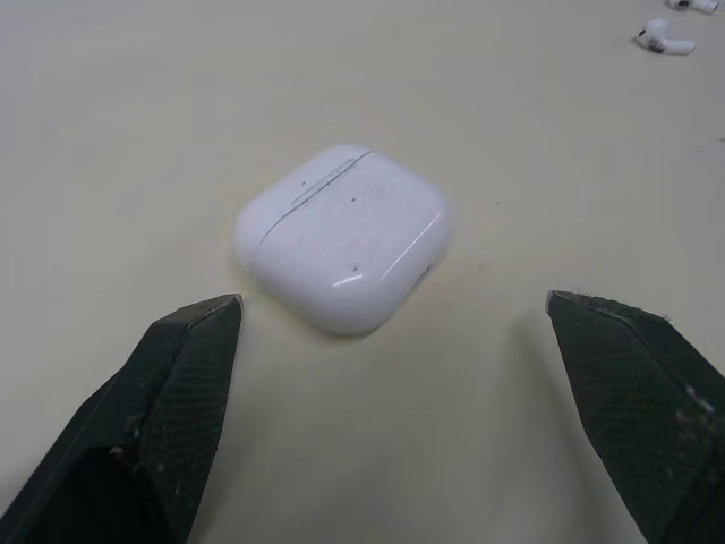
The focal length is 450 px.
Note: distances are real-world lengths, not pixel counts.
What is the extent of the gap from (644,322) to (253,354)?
0.081m

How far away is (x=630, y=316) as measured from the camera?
74 millimetres

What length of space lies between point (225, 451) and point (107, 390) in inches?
1.30

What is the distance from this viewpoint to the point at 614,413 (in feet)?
0.245

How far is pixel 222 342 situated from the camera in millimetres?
86

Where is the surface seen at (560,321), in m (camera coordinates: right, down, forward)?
(0.042, 0.011, 0.094)

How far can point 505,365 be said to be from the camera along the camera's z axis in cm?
10.5

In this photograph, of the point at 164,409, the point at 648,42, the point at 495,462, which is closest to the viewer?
the point at 164,409

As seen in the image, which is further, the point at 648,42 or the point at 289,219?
the point at 648,42

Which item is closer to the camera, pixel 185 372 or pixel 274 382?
pixel 185 372

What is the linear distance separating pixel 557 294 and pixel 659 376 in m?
0.034

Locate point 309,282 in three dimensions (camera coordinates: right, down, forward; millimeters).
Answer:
(-12, 3, 100)

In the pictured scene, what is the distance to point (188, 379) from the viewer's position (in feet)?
0.230

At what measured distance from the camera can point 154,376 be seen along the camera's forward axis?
6.3 centimetres

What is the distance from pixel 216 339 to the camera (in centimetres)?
8.4

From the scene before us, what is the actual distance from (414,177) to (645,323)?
69mm

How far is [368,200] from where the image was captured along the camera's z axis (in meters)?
0.114

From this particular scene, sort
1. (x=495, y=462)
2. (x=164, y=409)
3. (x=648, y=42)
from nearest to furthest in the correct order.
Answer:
(x=164, y=409) < (x=495, y=462) < (x=648, y=42)

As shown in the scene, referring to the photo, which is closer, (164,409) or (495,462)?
(164,409)

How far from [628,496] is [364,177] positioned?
0.292 feet

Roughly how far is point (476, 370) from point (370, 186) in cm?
5.3

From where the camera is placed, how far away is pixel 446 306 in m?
0.117

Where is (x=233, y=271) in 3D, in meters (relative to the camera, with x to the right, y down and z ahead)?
(-0.035, 0.000, 0.119)
